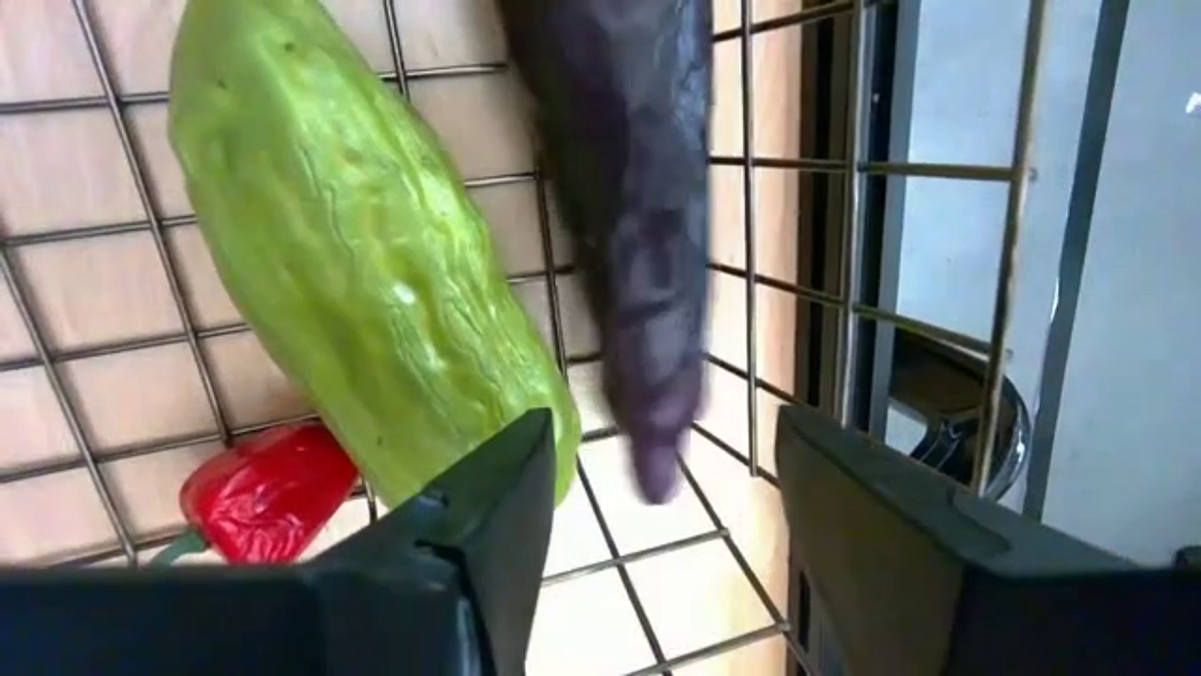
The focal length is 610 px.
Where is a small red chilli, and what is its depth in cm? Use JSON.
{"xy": [265, 491], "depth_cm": 13.3}
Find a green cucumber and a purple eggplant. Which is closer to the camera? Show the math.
Green cucumber: at (359, 246), depth ≈ 10.4 cm
Purple eggplant: at (629, 209), depth ≈ 12.6 cm
Compare the depths: 10.4 < 12.6
Closer: green cucumber
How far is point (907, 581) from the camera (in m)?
0.07
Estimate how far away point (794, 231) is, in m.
0.18
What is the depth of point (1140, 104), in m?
0.20
